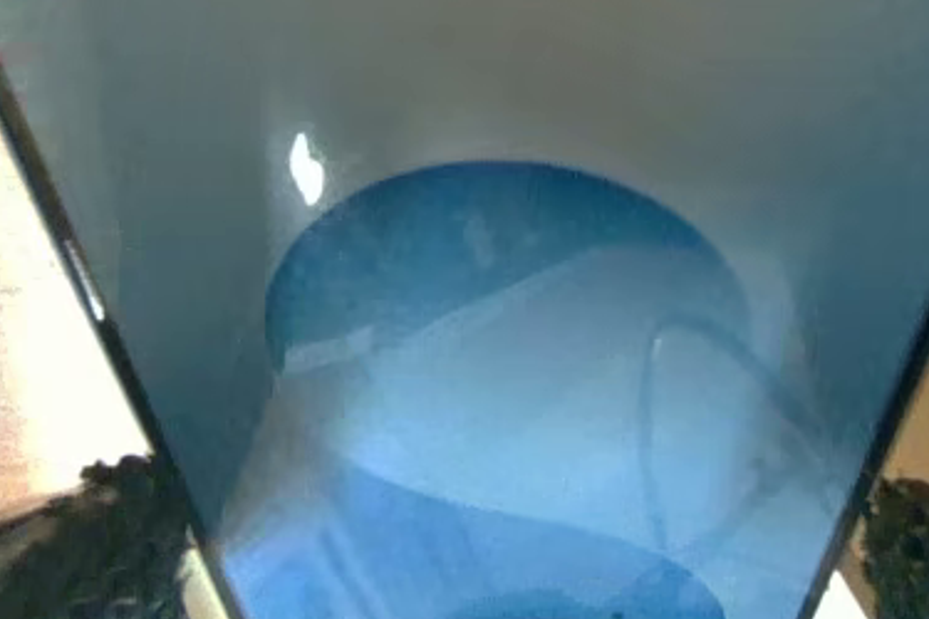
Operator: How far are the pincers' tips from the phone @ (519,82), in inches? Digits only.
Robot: 2.2
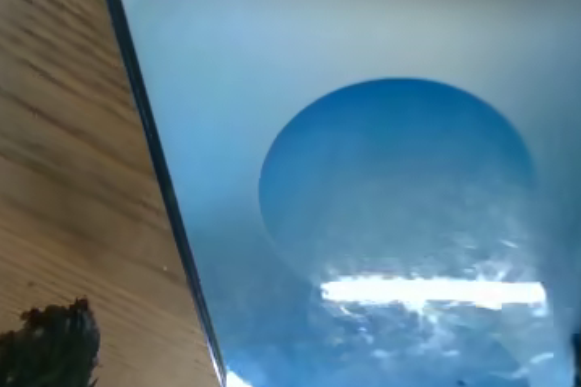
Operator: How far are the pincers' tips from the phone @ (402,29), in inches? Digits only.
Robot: 2.2
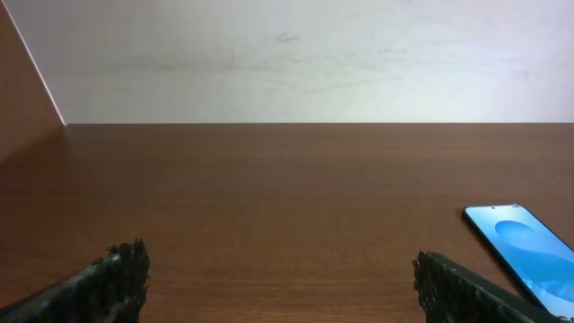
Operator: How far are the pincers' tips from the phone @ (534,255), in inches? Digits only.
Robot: 13.0
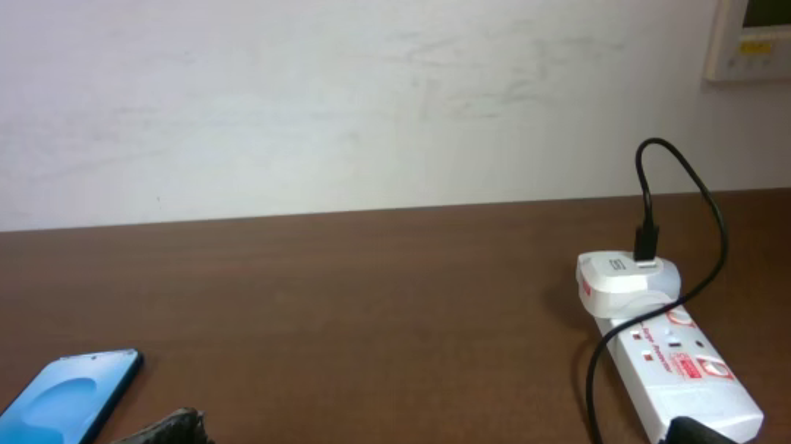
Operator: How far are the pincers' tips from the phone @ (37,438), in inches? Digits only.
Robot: 13.7
